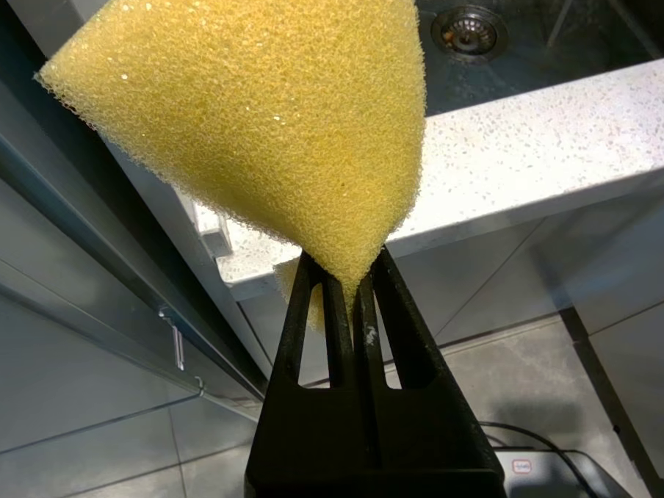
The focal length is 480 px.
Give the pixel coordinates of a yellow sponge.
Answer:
(261, 108)

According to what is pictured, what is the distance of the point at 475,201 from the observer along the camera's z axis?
0.37 metres

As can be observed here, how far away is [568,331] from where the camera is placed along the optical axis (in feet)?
3.69

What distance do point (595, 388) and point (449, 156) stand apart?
0.93 meters

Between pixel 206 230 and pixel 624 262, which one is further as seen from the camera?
pixel 624 262

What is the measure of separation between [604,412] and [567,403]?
0.08 meters

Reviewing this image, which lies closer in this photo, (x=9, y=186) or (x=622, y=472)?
(x=9, y=186)

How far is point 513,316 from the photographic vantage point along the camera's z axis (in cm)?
99.3

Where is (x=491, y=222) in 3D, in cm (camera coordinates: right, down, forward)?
(12.6, -2.1, 38.9)

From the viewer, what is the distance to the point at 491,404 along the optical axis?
106.5cm

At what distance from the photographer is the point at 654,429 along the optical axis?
0.96 meters

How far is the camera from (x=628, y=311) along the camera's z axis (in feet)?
3.07

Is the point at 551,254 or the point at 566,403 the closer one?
the point at 551,254

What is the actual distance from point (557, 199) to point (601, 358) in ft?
2.75

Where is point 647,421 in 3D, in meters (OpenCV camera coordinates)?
(0.627, 0.344, 0.974)

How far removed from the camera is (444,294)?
0.64 meters

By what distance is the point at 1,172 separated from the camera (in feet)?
0.59

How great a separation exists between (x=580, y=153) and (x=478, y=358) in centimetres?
78.8
